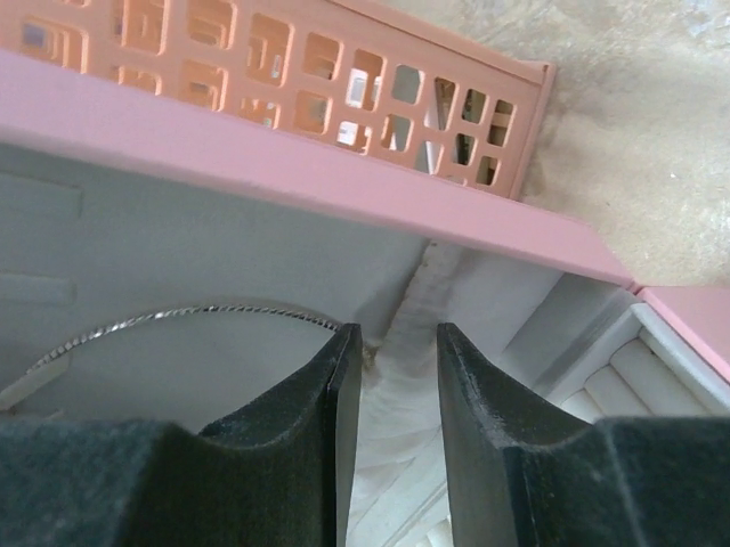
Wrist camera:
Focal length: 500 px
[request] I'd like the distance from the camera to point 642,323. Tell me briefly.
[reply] The camera is separated from point 642,323 by 142 millimeters.
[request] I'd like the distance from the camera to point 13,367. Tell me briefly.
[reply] The camera is separated from point 13,367 by 125 millimeters.
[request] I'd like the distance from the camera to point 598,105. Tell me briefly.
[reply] The camera is separated from point 598,105 by 231 millimeters.
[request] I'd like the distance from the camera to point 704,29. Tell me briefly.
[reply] The camera is separated from point 704,29 by 192 millimeters.
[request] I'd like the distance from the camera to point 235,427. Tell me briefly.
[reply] The camera is separated from point 235,427 by 75 millimeters.
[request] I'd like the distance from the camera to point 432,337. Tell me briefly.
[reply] The camera is separated from point 432,337 by 157 millimeters.
